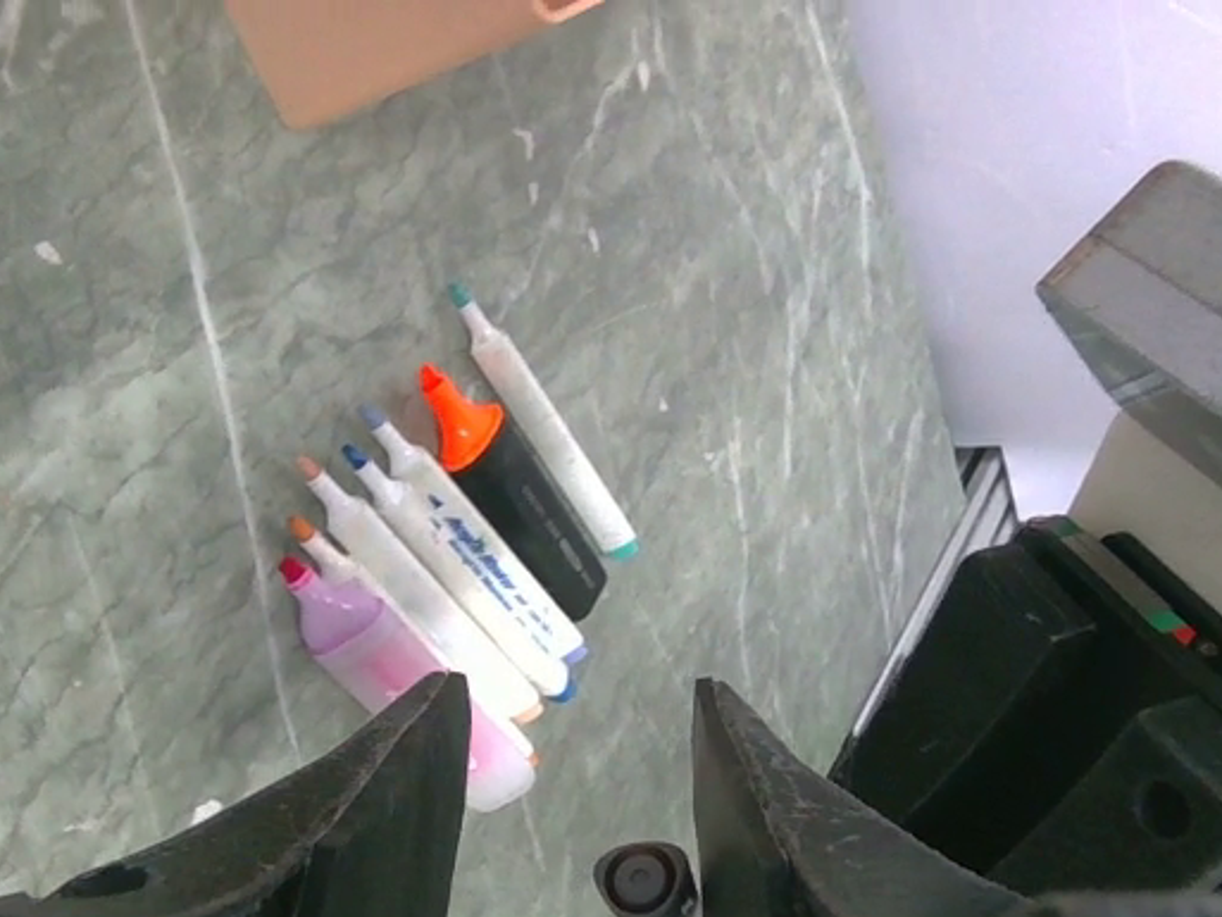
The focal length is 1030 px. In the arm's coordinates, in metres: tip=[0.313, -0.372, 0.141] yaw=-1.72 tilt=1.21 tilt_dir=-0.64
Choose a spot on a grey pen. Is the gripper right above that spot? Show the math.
Grey pen: at (649, 891)
Spot straight below the gripper: (136, 681)
Error right in the image: about -0.007 m, after correcting for the viewing angle (in raw pixels, the point is right of the landing spot)
Error up in the image: about -0.024 m
Image right, in the arm's axes = (cos(yaw), sin(yaw)) = (cos(-1.72), sin(-1.72)) = (-0.149, -0.989)
Image up, in the arm's axes = (-sin(yaw), cos(yaw)) = (0.989, -0.149)
Move = error right * image right + error up * image up = -0.007 * (-0.149, -0.989) + (-0.024) * (0.989, -0.149) = (-0.023, 0.010) m
New position = tip + move = (0.313, -0.372) + (-0.023, 0.010) = (0.290, -0.362) m
Distance to move = sqrt((-0.023)^2 + 0.010^2) = 0.025 m
Lined up (within 0.02 m)? 0.025 >= 0.02, so no
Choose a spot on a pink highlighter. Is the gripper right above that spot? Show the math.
Pink highlighter: at (375, 656)
Spot straight below the gripper: (136, 681)
Error right in the image: about 0.054 m
Error up in the image: about 0.006 m
Image right, in the arm's axes = (cos(yaw), sin(yaw)) = (cos(-1.72), sin(-1.72)) = (-0.149, -0.989)
Image up, in the arm's axes = (-sin(yaw), cos(yaw)) = (0.989, -0.149)
Move = error right * image right + error up * image up = 0.054 * (-0.149, -0.989) + 0.006 * (0.989, -0.149) = (-0.002, -0.054) m
New position = tip + move = (0.313, -0.372) + (-0.002, -0.054) = (0.311, -0.426) m
Distance to move = sqrt((-0.002)^2 + (-0.054)^2) = 0.054 m
Lined up (within 0.02 m)? 0.054 >= 0.02, so no
